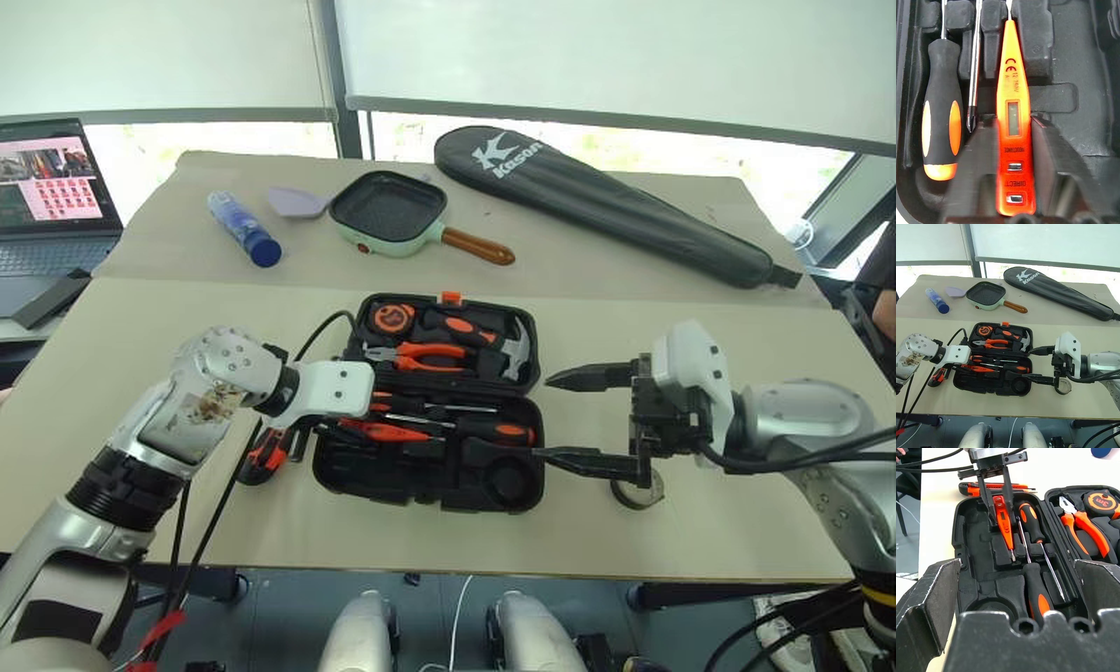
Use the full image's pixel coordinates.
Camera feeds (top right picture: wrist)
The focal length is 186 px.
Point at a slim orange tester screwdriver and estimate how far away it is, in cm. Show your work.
Position in the image: (1011, 83)
Edge pixels: (997, 117), (1030, 117)
Apparent size = 1030 − 997 = 33 px
Real size ≈ 1.6 cm
Depth = focal length × real size / apparent size = 186 × 1.6 / 33 = 9.0 cm
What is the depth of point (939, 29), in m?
0.116
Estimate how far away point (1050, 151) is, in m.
0.066
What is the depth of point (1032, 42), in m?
0.104
